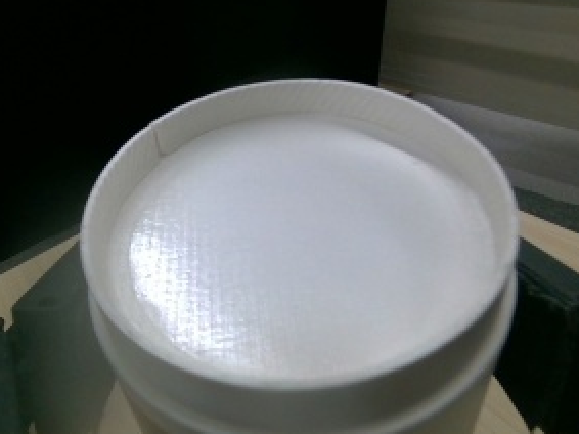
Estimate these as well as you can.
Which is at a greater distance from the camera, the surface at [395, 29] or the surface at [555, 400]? The surface at [395, 29]
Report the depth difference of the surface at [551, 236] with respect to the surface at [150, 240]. 402 millimetres
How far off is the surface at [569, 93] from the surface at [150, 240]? 1636 millimetres
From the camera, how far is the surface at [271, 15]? 1119 millimetres
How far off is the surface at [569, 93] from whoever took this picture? 1406 millimetres
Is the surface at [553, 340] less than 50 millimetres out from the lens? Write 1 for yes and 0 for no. 0
